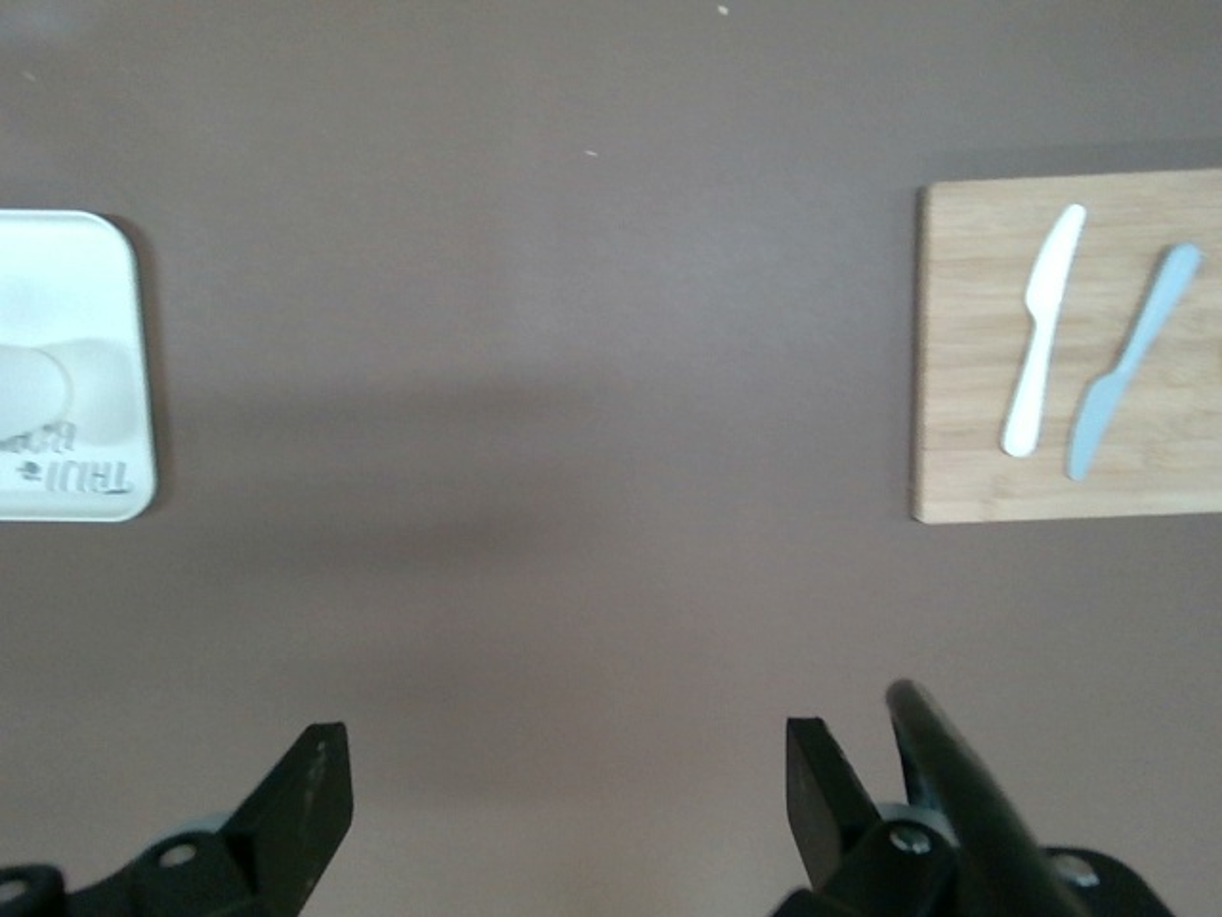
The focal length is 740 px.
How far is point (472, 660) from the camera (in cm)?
57.1
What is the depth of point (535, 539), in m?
0.554
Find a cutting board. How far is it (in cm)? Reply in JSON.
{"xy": [982, 228], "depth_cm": 50.1}
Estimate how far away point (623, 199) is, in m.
0.510
